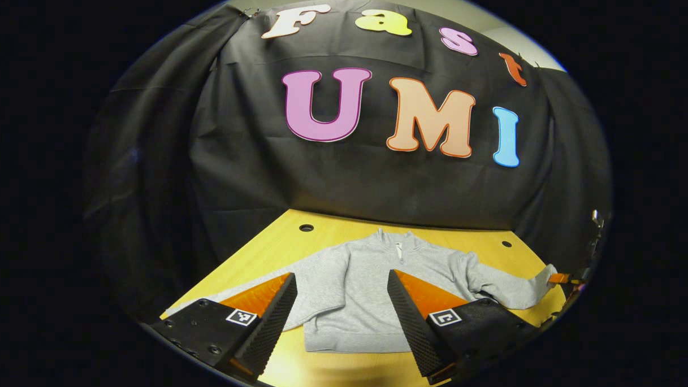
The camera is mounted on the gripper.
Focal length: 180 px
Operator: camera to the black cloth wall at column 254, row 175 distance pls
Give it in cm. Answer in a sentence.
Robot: The distance from the camera to the black cloth wall at column 254, row 175 is 66.0 centimeters.
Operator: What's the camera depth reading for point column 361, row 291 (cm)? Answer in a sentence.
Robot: The camera's distance to point column 361, row 291 comes out to 34.8 centimeters.
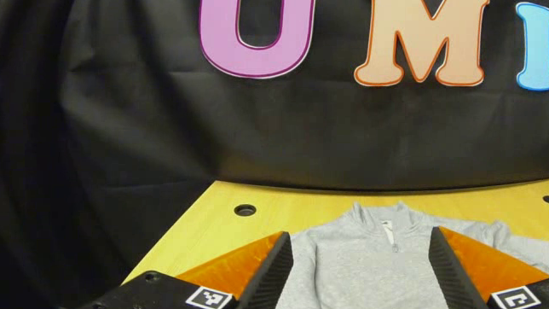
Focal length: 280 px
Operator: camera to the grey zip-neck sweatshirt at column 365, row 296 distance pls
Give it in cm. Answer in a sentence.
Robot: The distance from the camera to the grey zip-neck sweatshirt at column 365, row 296 is 36.0 centimeters.
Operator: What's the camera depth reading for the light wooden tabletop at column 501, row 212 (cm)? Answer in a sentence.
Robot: The camera's distance to the light wooden tabletop at column 501, row 212 comes out to 47.7 centimeters.
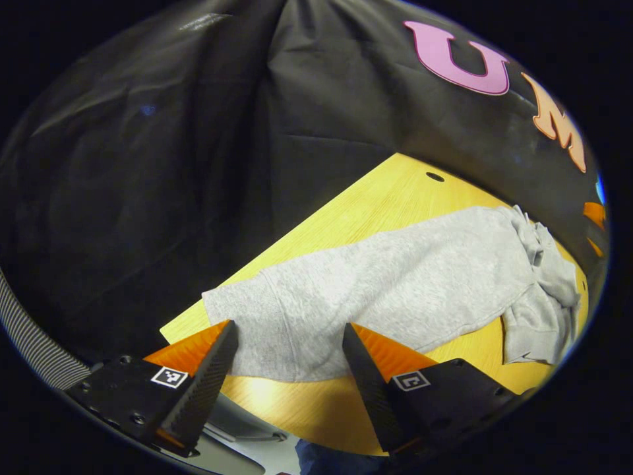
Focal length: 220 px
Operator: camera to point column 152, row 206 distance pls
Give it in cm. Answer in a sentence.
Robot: The distance from the camera to point column 152, row 206 is 30.0 centimeters.
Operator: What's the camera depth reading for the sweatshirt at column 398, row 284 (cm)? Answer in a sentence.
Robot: The camera's distance to the sweatshirt at column 398, row 284 comes out to 18.5 centimeters.
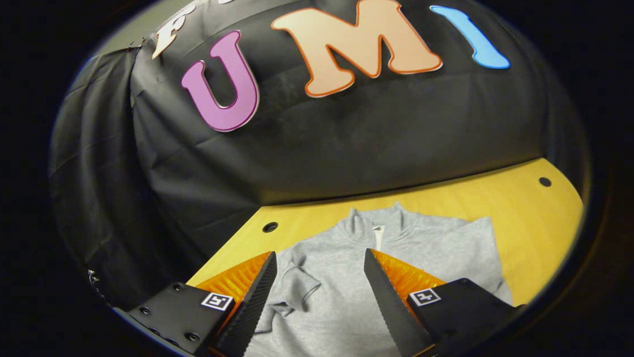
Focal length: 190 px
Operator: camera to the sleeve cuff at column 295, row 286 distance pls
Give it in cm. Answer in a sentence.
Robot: The distance from the camera to the sleeve cuff at column 295, row 286 is 26.6 centimeters.
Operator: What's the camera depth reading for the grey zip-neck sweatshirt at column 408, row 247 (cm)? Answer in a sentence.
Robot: The camera's distance to the grey zip-neck sweatshirt at column 408, row 247 comes out to 27.2 centimeters.
